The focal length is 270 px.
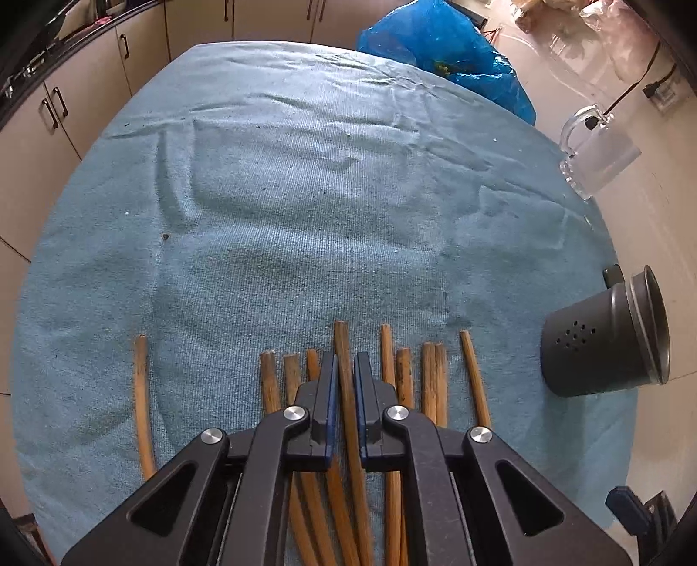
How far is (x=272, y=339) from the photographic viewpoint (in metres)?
0.125

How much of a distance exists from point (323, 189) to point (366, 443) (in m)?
0.144

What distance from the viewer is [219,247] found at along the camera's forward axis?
0.437 feet

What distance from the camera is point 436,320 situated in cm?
14.9

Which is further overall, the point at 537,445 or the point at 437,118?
the point at 437,118

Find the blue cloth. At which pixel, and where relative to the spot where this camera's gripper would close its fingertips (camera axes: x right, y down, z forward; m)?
(304, 196), offset (-0.025, -0.093, 0.026)

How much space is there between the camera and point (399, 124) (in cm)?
20.7

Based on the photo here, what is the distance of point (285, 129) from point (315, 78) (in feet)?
0.342

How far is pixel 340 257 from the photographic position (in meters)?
0.148

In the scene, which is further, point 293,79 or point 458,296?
point 293,79

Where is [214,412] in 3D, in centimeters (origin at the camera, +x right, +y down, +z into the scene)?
(-6.2, 5.7, 10.6)

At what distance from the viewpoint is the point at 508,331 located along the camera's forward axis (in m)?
0.160

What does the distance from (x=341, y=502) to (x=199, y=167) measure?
21.6 cm

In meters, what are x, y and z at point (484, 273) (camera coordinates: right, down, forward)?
(0.097, -0.013, 0.170)

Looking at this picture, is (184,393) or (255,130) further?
(255,130)

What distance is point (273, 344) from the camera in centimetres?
12.4

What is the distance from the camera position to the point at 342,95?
0.207 metres

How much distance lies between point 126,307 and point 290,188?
0.121 m
